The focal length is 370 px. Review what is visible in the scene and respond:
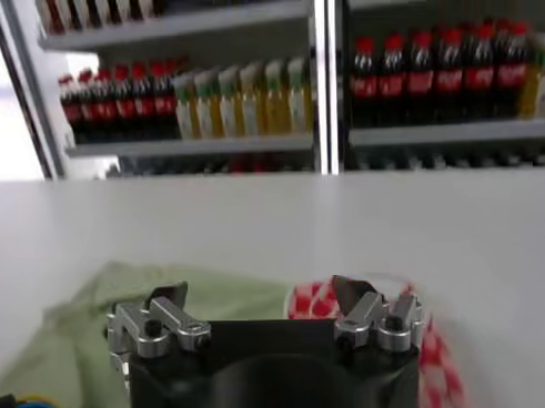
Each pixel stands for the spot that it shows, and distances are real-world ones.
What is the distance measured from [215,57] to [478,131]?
70.0cm

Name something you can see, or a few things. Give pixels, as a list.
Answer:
- red-and-white logo (443, 356)
- green cloth (72, 334)

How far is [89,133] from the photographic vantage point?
39.13 inches

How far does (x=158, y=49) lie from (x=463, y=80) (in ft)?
2.635

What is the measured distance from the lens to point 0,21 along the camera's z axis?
3.427 feet

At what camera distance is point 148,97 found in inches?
36.18

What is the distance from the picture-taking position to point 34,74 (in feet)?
3.736

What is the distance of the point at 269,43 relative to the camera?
1019 mm

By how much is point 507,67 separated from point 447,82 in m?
0.114

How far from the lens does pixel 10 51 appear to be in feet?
3.537

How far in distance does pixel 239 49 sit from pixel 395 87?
1.595 feet

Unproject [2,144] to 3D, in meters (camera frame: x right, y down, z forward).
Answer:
(-1.637, -0.360, 2.132)

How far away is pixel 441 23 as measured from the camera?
914mm

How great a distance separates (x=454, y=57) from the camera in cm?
74.9

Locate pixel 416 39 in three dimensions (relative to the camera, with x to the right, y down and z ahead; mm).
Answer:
(295, -338, 772)
